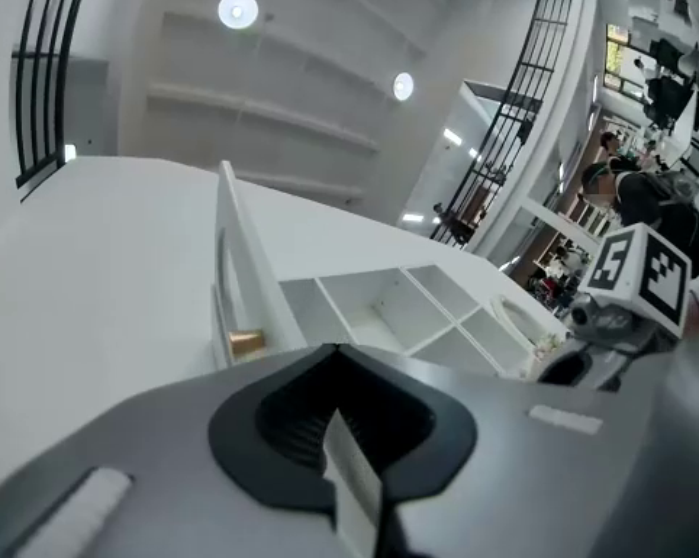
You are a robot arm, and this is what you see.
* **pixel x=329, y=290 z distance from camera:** 72.3 cm
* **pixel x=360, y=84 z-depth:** 332.4 cm
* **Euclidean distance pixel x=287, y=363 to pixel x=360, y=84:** 505.4 cm
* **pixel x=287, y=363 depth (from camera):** 9.2 cm
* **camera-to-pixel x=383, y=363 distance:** 9.5 cm
